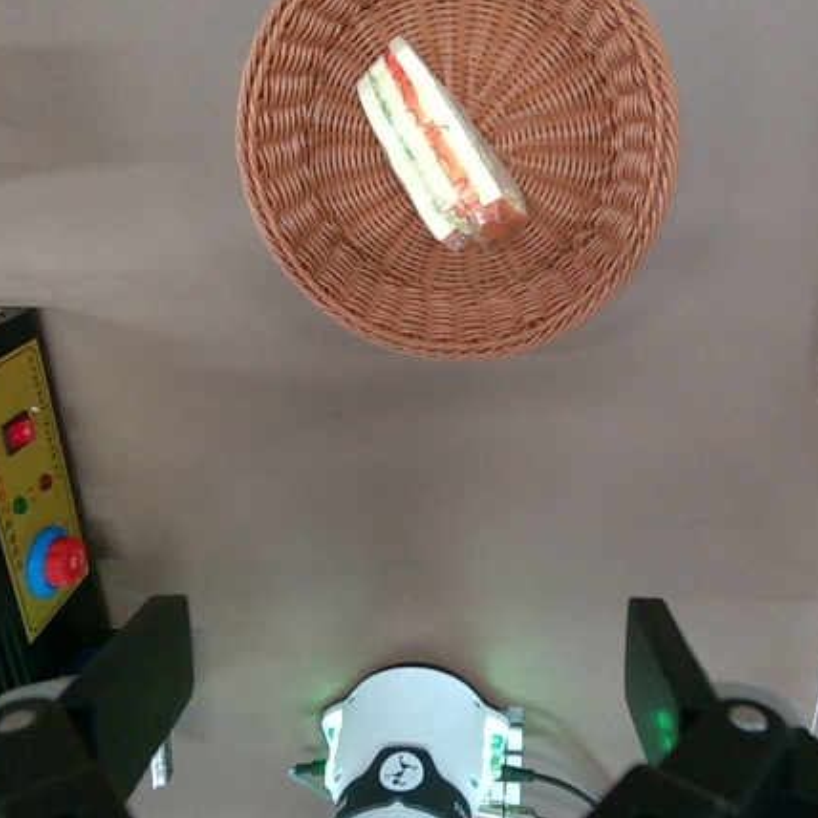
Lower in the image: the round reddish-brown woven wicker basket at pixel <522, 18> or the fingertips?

the fingertips

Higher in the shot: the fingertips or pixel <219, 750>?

the fingertips

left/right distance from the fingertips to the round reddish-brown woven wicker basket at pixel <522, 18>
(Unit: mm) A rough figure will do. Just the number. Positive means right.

+50

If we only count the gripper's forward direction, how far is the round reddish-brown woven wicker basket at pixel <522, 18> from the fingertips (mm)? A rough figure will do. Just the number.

376

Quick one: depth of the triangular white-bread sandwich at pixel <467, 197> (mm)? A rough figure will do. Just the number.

433

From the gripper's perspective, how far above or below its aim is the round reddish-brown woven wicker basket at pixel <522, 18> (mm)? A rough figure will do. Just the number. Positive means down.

-231

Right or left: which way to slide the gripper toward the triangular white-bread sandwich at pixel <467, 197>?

right

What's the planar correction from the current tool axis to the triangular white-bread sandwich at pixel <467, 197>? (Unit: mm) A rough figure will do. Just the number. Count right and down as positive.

+12, -107

